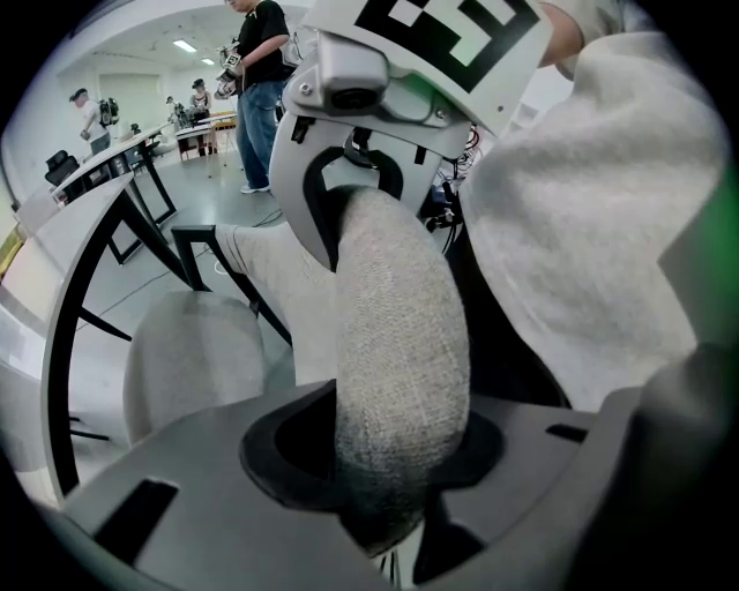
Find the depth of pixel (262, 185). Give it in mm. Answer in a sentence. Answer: From the lens, pixel (262, 185) is about 1492 millimetres away.
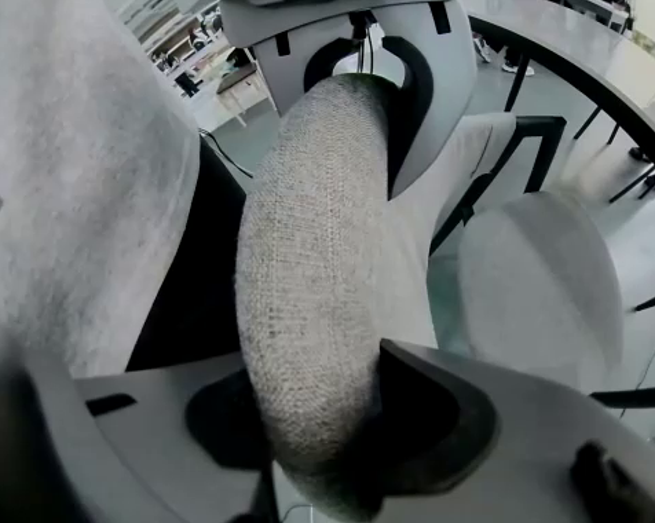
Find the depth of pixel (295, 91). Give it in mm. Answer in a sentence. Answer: From the lens, pixel (295, 91) is about 99 millimetres away.
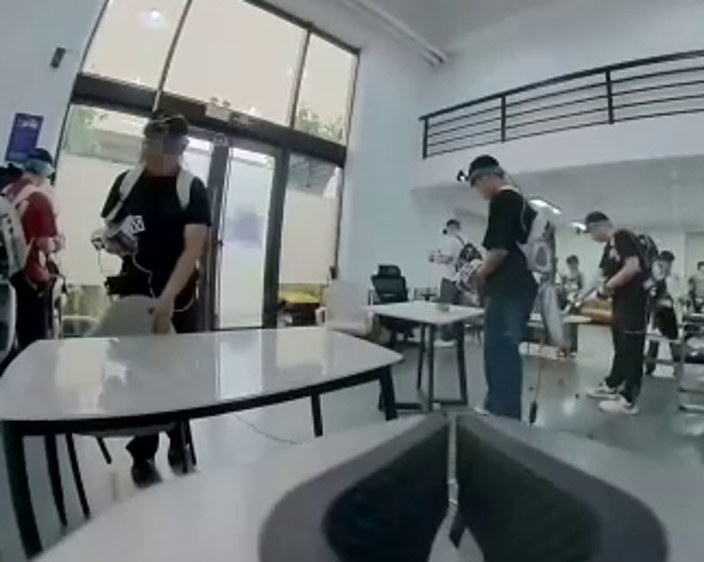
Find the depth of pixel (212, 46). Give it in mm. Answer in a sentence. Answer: From the lens, pixel (212, 46) is about 3719 millimetres away.
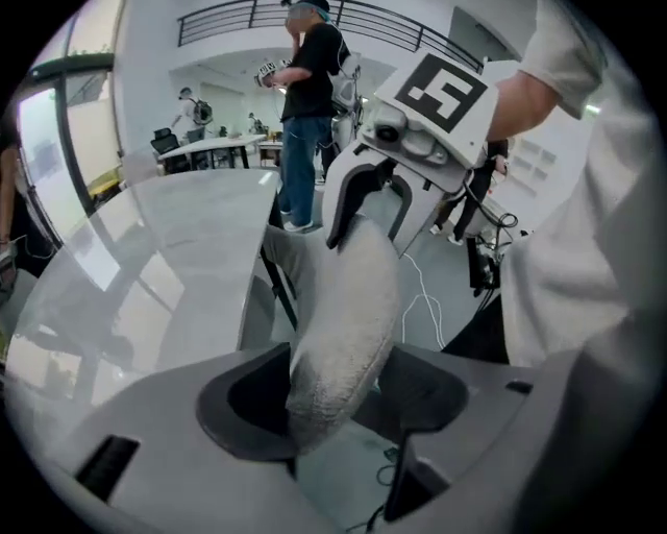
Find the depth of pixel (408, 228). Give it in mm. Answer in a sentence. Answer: From the lens, pixel (408, 228) is about 139 millimetres away.
